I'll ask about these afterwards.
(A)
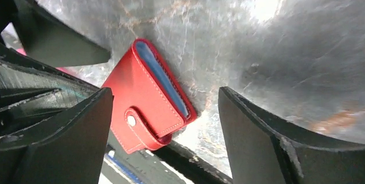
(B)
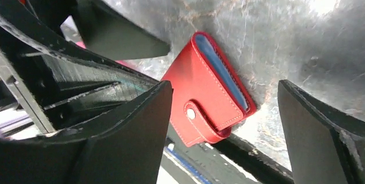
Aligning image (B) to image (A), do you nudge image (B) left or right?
left
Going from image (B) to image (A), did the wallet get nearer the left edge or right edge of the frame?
left edge
